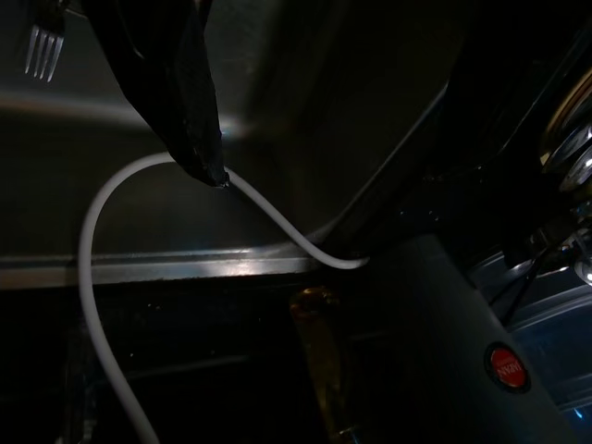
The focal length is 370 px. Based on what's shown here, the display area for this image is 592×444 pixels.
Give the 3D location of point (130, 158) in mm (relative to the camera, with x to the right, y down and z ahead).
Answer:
(-173, -72, 393)

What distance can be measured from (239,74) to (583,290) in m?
0.53

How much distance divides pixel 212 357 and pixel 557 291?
18.21 inches

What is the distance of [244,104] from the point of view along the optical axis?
0.47 metres

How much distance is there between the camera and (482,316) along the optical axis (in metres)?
0.38

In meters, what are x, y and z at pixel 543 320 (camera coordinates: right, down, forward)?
(0.341, 0.128, 0.490)

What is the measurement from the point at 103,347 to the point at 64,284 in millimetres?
68

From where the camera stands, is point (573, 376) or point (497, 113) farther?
point (573, 376)

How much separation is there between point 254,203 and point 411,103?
0.20m

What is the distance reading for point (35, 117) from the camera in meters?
0.38

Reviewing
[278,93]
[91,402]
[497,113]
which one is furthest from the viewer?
[278,93]

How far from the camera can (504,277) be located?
43.4cm

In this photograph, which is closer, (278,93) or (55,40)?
(55,40)

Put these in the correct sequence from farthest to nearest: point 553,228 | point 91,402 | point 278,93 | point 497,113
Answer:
point 278,93
point 553,228
point 91,402
point 497,113

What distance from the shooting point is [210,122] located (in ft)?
0.29

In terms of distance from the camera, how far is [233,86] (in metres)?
0.45

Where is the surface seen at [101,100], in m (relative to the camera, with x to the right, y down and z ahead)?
(-0.205, -0.135, 0.392)

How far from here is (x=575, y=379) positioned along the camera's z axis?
1.519ft

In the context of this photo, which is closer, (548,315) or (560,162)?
(560,162)

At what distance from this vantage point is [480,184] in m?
0.36

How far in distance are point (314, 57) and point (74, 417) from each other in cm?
42.0

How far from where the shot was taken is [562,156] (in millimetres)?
300

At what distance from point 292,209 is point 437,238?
0.17 metres
